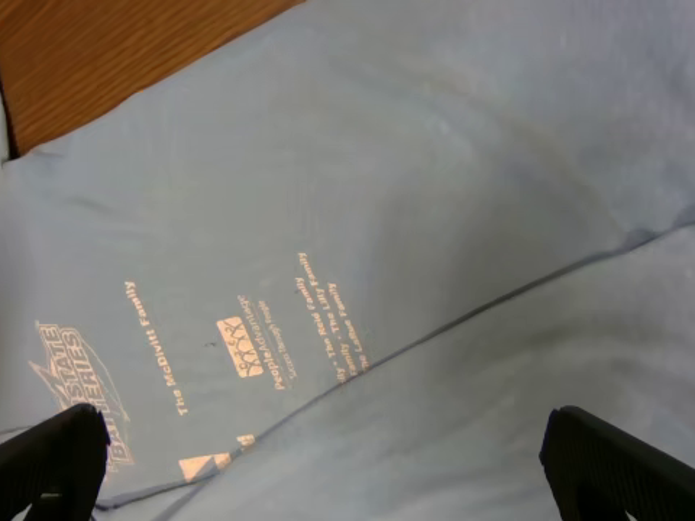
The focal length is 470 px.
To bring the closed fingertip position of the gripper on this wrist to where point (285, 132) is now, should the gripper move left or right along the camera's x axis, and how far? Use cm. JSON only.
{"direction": "left", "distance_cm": 3.1}

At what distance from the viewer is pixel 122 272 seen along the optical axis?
31.0 cm

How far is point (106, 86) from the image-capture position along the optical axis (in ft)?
0.962

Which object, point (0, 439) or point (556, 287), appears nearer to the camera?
point (556, 287)

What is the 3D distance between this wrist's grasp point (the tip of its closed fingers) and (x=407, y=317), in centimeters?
18.4

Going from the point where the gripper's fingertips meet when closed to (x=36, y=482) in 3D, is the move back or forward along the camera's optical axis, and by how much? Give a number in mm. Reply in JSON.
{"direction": "back", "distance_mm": 24}

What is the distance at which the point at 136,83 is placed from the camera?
289 millimetres

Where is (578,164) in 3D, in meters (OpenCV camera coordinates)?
(0.117, -0.049, 0.244)

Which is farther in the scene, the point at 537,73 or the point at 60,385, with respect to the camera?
the point at 60,385

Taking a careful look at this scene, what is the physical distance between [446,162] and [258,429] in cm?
20.4

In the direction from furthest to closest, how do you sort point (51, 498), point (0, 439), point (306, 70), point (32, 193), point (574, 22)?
point (0, 439) > point (32, 193) > point (306, 70) > point (574, 22) > point (51, 498)

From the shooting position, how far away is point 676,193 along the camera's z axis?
236mm

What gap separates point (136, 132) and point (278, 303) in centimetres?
14.2

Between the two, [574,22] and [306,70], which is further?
[306,70]

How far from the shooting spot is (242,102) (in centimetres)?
27.5

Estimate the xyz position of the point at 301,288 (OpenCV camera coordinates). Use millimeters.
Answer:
(-28, 17, 285)

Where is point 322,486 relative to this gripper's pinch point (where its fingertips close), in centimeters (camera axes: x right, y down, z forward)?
(-1.2, 11.1, 20.6)

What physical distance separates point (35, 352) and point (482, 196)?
0.331 m

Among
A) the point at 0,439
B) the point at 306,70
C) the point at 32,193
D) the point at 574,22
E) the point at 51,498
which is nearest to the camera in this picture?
the point at 51,498

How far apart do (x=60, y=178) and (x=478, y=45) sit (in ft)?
0.912

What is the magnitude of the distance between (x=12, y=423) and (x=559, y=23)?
1.494 feet

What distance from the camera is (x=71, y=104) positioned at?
301 mm

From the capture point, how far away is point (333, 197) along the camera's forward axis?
272mm

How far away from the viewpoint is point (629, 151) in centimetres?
23.8

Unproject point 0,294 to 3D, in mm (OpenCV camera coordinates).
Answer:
(-259, 25, 335)

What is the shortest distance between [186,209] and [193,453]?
0.168m

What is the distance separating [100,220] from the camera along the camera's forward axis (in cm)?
30.8
